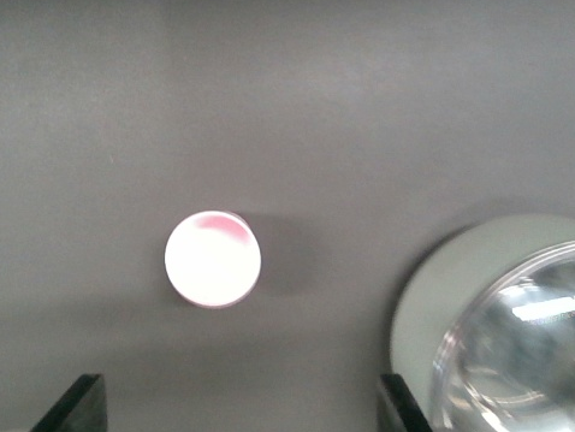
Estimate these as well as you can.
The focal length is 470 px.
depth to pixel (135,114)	43.5 centimeters.
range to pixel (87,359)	46.2 centimeters.
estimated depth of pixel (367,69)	43.9 centimeters.
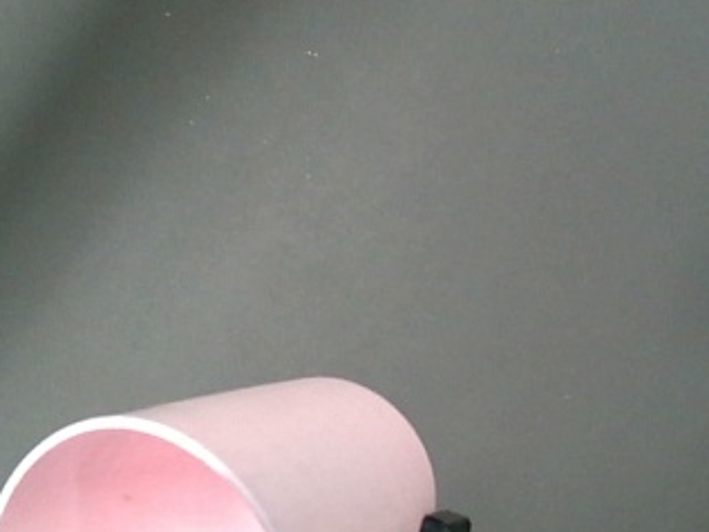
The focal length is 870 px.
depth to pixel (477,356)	59.0 centimeters.
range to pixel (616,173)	53.5 centimeters.
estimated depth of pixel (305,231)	60.9 centimeters.
